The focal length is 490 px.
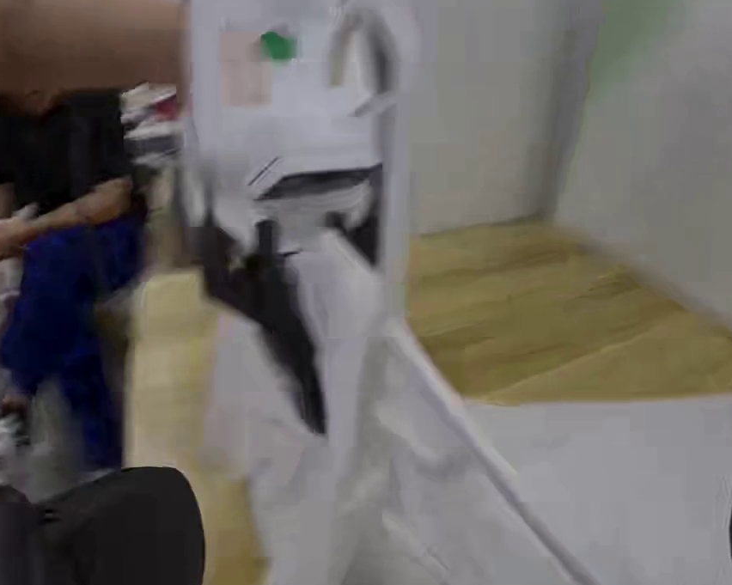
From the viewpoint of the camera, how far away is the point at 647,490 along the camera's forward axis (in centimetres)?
36.1

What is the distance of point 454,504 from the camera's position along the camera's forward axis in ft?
1.213

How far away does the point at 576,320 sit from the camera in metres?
0.610

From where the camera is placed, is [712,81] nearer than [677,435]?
No

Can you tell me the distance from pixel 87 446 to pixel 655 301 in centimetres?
130.1

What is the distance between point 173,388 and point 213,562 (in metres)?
0.221

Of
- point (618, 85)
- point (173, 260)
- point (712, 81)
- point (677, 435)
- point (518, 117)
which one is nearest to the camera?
point (677, 435)

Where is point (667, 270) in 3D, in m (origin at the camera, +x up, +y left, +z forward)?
(0.024, -0.446, 0.632)

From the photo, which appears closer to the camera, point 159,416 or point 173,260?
point 159,416

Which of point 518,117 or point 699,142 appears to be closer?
point 699,142

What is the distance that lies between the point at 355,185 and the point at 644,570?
344 mm

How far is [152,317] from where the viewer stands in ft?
2.080

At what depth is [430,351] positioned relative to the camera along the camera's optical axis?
569 mm

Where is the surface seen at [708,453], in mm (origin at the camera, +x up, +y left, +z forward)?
(-171, -321, 381)

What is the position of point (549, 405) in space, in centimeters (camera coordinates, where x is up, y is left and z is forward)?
(-12.1, -18.5, 47.4)

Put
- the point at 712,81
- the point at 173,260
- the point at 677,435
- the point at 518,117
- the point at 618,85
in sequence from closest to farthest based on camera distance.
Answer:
the point at 677,435, the point at 712,81, the point at 618,85, the point at 518,117, the point at 173,260

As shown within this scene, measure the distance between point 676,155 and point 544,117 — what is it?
0.292 meters

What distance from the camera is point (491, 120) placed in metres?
0.795

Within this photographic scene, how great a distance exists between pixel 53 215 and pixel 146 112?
0.805 metres

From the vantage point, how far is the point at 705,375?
1.585ft

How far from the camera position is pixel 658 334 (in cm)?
56.6

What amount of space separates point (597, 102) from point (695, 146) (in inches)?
8.39

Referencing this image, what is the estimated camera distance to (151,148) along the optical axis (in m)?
1.616
